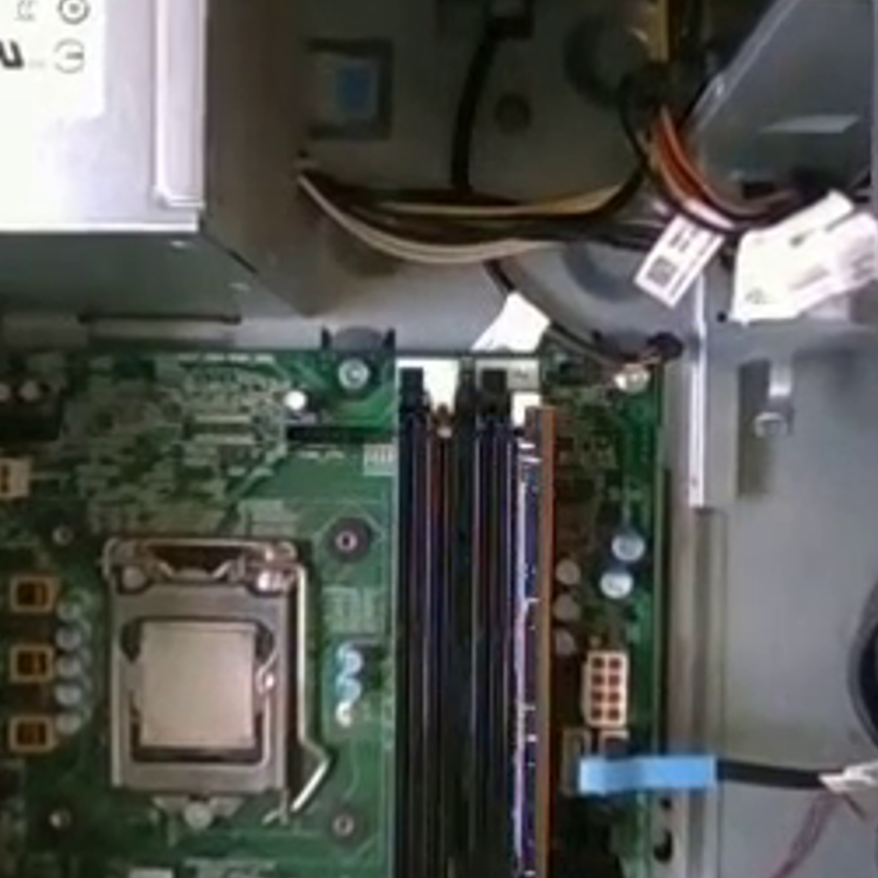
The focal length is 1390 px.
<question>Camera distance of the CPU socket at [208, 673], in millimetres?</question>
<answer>358 millimetres.</answer>
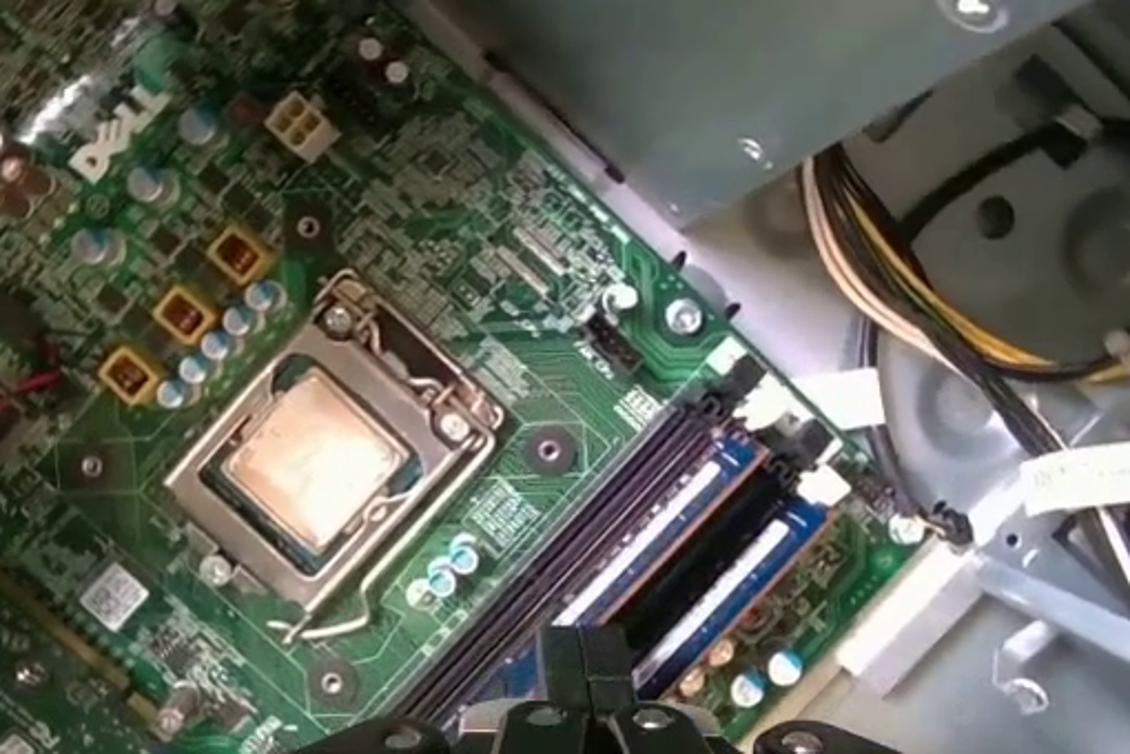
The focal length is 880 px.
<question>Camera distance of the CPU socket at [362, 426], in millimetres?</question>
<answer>196 millimetres.</answer>
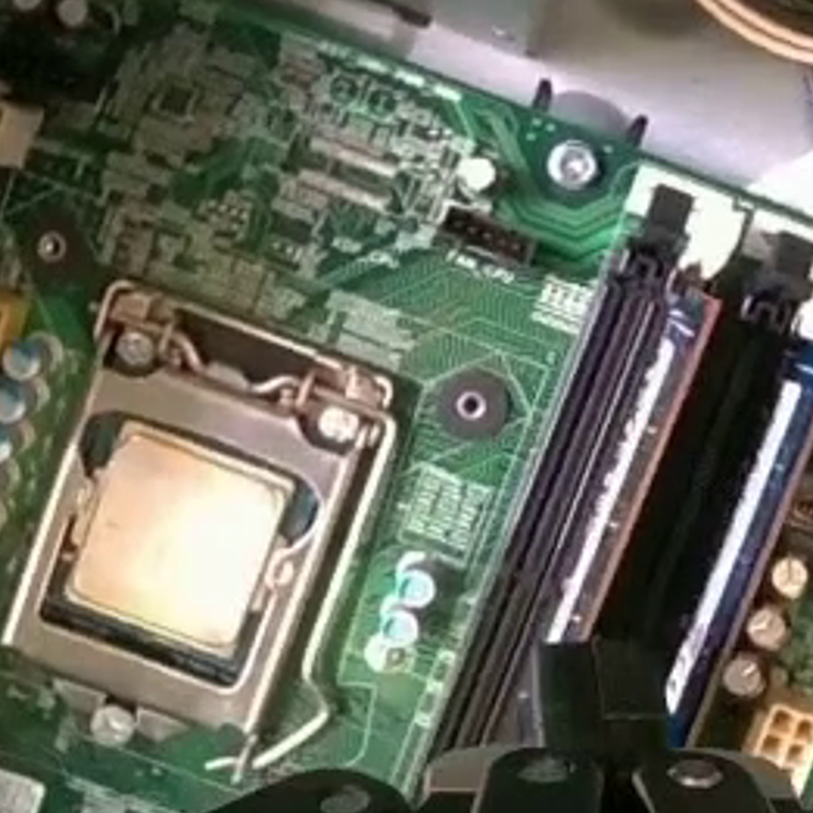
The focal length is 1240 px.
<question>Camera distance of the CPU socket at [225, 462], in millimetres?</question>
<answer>203 millimetres.</answer>
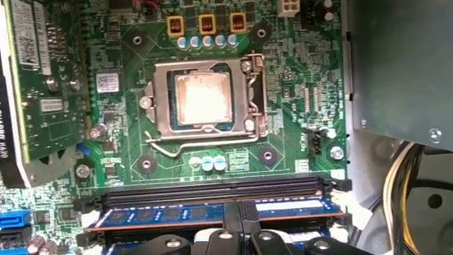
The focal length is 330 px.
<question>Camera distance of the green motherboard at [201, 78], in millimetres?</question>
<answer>192 millimetres.</answer>
